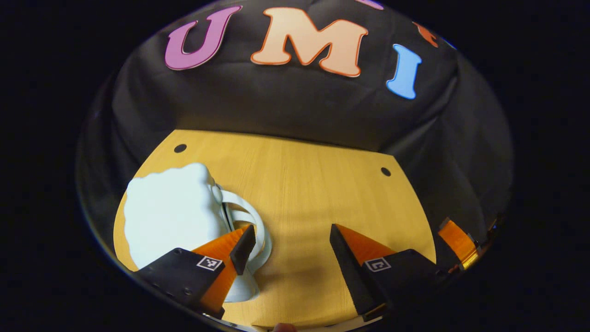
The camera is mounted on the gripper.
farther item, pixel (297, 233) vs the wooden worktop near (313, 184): the wooden worktop near (313, 184)
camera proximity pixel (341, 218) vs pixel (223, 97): pixel (341, 218)
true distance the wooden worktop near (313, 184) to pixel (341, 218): 5.6 in
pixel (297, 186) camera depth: 16.5 in
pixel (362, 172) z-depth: 21.0 in
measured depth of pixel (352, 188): 17.9 in
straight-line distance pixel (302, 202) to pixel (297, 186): 2.3 in
